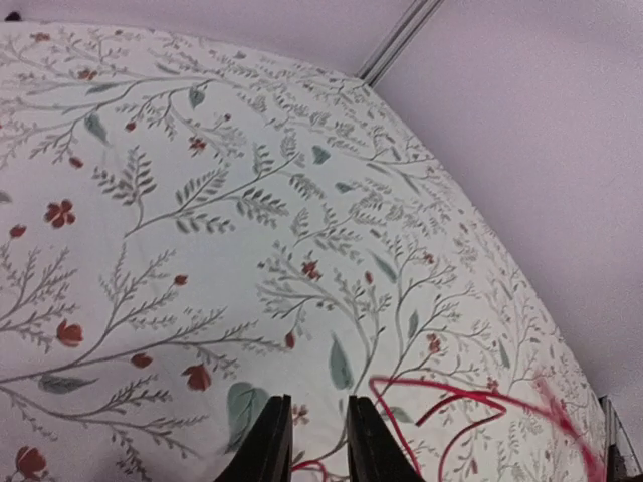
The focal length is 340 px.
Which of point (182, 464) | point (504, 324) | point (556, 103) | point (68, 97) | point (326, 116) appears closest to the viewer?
point (182, 464)

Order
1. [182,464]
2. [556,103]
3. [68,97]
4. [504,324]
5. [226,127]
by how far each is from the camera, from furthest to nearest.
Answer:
1. [556,103]
2. [504,324]
3. [226,127]
4. [68,97]
5. [182,464]

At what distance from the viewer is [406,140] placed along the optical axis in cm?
47.4

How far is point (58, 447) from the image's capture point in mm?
79

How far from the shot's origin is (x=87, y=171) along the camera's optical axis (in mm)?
153

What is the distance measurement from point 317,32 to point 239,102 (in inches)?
10.74

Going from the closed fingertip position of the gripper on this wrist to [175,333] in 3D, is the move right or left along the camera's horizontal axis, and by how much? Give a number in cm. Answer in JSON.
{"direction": "left", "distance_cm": 6.2}

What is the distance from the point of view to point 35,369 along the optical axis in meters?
0.090

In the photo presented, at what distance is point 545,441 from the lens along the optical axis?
0.231 m

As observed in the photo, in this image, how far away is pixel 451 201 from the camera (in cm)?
42.5

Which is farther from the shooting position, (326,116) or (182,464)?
(326,116)

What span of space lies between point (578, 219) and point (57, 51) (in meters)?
0.656

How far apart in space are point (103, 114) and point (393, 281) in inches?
9.11

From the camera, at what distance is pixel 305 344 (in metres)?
0.170

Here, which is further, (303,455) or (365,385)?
(365,385)

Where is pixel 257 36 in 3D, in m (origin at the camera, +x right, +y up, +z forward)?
(-0.083, 0.273, 0.409)

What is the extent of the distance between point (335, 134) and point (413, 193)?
107 mm

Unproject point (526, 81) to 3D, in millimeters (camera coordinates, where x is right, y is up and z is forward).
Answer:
(327, 243, 432)

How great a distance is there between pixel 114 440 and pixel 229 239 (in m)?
0.118

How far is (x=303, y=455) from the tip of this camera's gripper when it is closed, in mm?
58

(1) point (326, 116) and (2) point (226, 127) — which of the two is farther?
(1) point (326, 116)

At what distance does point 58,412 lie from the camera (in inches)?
3.41

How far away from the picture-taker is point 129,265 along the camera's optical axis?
14.0 centimetres

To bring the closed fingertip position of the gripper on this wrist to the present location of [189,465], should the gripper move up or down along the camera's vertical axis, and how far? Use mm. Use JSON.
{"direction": "down", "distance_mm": 35}

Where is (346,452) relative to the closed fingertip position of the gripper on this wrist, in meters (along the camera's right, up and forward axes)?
(0.013, -0.051, 0.047)

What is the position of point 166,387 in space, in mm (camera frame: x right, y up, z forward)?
(-60, -60, 118)

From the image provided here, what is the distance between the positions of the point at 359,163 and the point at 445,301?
0.157m
